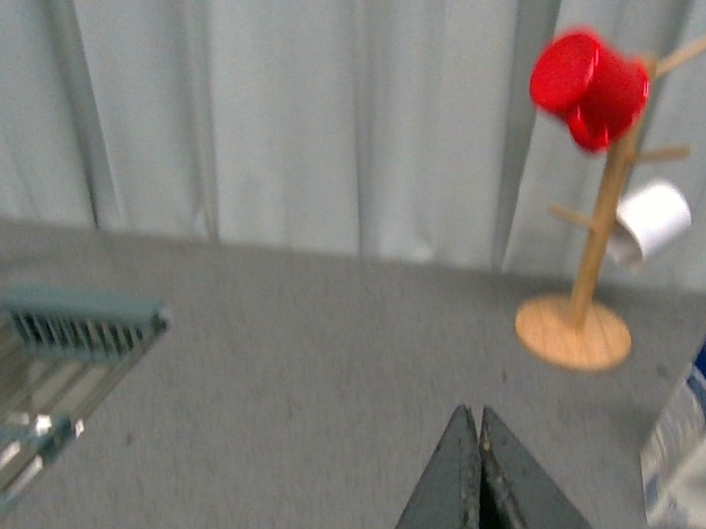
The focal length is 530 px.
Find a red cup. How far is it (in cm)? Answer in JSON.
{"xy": [584, 84], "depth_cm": 38.3}
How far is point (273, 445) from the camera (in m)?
0.442
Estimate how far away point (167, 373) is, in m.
0.510
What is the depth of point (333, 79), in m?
0.600
